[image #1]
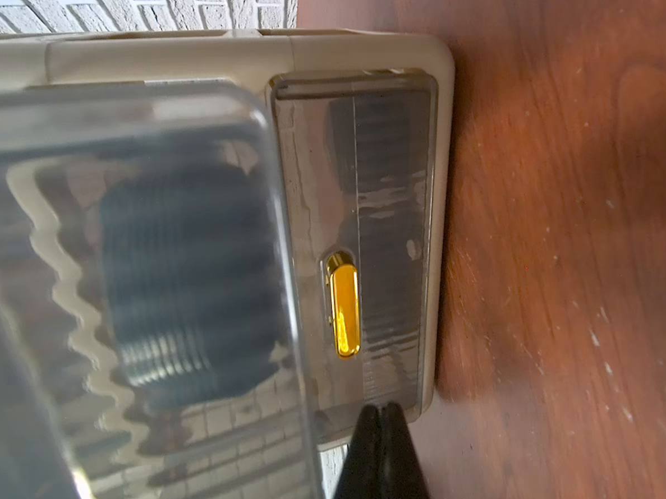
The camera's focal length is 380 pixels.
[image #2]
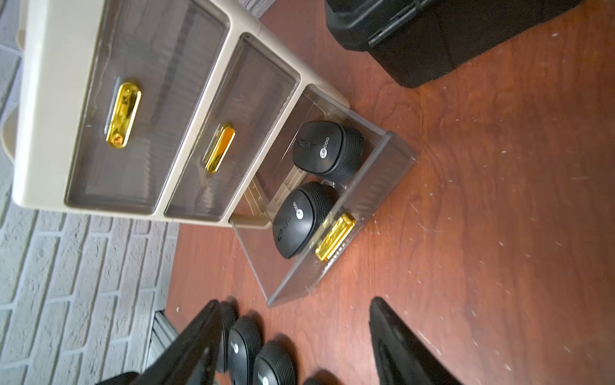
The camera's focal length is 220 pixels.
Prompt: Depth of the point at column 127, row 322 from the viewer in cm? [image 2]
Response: Approximately 60.3 cm.

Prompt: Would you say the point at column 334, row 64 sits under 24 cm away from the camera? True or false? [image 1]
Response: True.

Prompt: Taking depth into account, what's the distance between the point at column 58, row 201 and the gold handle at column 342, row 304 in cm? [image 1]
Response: Approximately 9.2 cm.

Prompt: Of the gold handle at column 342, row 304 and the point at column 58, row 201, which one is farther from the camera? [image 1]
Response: The gold handle at column 342, row 304.

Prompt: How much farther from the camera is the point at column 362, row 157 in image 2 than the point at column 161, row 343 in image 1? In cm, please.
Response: 9.4 cm.

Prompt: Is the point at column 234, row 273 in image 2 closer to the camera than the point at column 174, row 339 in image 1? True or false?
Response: False.

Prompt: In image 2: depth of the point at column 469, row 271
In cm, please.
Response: Approximately 16.6 cm.

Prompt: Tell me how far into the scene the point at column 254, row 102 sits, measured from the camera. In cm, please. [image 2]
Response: Approximately 20.6 cm.

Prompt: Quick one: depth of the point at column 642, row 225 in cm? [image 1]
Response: Approximately 7.5 cm.

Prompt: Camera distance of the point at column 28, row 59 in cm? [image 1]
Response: Approximately 10.3 cm.

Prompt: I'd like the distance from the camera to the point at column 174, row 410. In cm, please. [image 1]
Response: Approximately 14.5 cm.

